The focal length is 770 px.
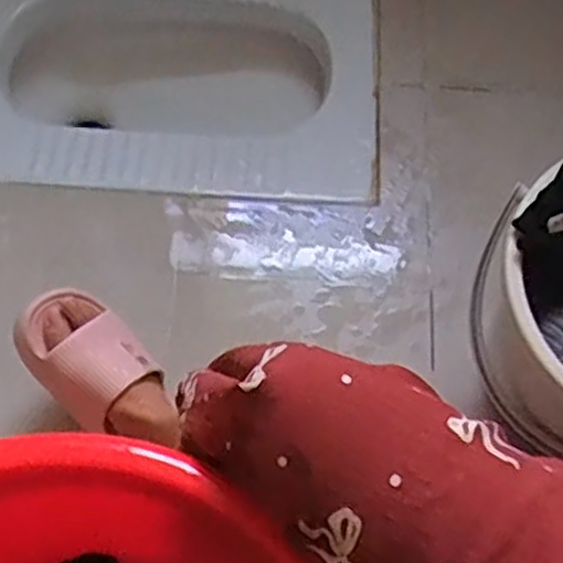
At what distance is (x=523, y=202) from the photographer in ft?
2.304

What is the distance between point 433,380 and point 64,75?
721mm

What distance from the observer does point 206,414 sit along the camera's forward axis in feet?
1.413

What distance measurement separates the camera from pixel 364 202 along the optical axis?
0.946 m

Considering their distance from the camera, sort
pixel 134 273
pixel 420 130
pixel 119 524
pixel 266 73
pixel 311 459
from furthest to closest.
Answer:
pixel 266 73 → pixel 420 130 → pixel 134 273 → pixel 119 524 → pixel 311 459

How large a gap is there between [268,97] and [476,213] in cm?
36.8

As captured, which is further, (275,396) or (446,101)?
(446,101)

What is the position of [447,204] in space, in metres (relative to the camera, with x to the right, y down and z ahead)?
(0.197, -0.090, 0.935)

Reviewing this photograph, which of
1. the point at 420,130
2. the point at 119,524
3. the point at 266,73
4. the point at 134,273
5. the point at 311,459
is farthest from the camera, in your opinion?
the point at 266,73

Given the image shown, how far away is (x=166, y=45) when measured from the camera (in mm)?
1135

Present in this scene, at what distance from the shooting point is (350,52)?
41.88 inches

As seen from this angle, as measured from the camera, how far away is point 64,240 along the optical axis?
34.88 inches

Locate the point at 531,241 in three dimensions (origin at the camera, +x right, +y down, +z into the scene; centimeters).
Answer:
(20.8, -3.3, 65.8)

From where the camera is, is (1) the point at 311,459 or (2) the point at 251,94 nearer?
(1) the point at 311,459

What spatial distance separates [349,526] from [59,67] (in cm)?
97.7

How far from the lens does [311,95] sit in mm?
1101

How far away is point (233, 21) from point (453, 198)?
40.2cm

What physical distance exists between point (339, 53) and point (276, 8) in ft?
0.335

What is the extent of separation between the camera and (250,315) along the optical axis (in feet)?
2.929

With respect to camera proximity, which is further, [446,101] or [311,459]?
[446,101]

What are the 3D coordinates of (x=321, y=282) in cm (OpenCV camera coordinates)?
(4.6, 0.1, 89.9)

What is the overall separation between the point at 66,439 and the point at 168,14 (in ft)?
2.625

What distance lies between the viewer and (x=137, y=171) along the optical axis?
0.967 m
